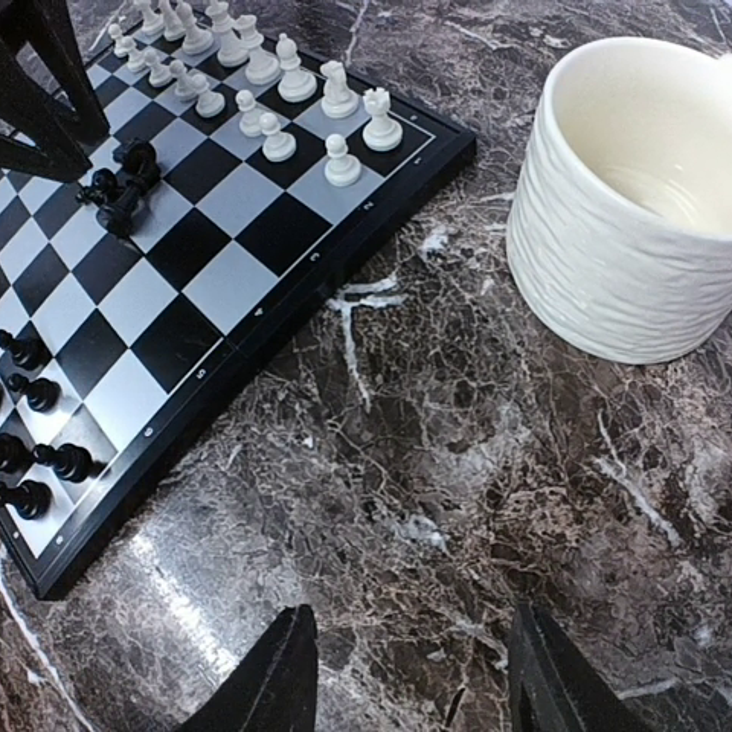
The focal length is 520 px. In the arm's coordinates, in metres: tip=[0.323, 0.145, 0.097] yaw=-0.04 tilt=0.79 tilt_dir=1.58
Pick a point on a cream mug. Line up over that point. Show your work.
Cream mug: at (664, 183)
Spot straight below the gripper: (427, 594)
Gap right in the image ≈ 0.102 m
Gap up in the image ≈ 0.154 m
Image right, in the arm's axes = (cos(yaw), sin(yaw)) = (cos(-0.04), sin(-0.04)) = (0.999, -0.040)
Image up, in the arm's axes = (-sin(yaw), cos(yaw)) = (0.040, 0.999)
Move = gap right × image right + gap up × image up = 0.102 × (0.999, -0.040) + 0.154 × (0.040, 0.999) = (0.108, 0.150) m
Goal = tip + move = (0.323, 0.145) + (0.108, 0.150) = (0.431, 0.295) m
Distance to move = √(0.108² + 0.150²) = 0.185 m
Already lined up (within 0.02 m)? 0.185 ≥ 0.02, so no
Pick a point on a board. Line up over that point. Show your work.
Board: at (156, 327)
Spot straight below the gripper: (427, 594)
Gap right in the image ≈ -0.112 m
Gap up in the image ≈ 0.102 m
Image right, in the arm's axes = (cos(yaw), sin(yaw)) = (cos(-0.04), sin(-0.04)) = (0.999, -0.040)
Image up, in the arm's axes = (-sin(yaw), cos(yaw)) = (0.040, 0.999)
Move = gap right × image right + gap up × image up = -0.112 × (0.999, -0.040) + 0.102 × (0.040, 0.999) = (-0.108, 0.106) m
Goal = tip + move = (0.323, 0.145) + (-0.108, 0.106) = (0.215, 0.251) m
Distance to move = √((-0.108)² + 0.106²) = 0.151 m
Already lined up (within 0.02 m)? 0.151 ≥ 0.02, so no
